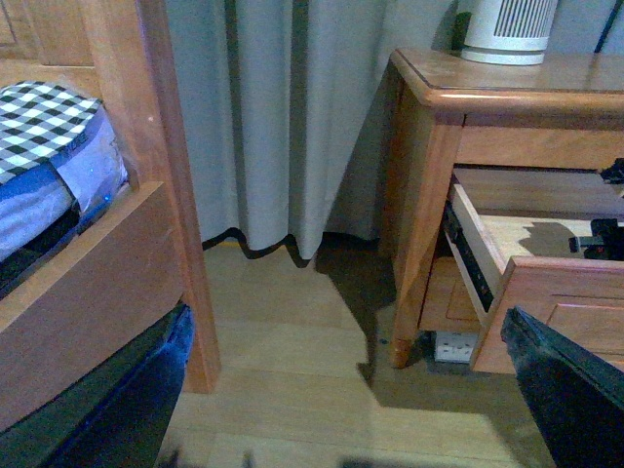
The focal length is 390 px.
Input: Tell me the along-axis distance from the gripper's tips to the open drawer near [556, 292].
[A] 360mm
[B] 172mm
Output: [B] 172mm
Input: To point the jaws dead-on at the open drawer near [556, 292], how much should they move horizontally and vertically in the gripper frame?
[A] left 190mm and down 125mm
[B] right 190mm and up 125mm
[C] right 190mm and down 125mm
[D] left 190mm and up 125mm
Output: [C] right 190mm and down 125mm
